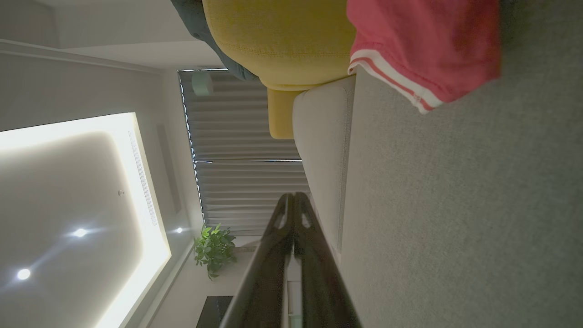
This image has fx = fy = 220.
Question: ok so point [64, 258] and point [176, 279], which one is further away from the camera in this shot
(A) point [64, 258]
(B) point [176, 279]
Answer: (B)

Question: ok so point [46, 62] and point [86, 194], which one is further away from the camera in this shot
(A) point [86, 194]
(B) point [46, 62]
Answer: (A)

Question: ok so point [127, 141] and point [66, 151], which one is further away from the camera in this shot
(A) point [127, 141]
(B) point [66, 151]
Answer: (A)

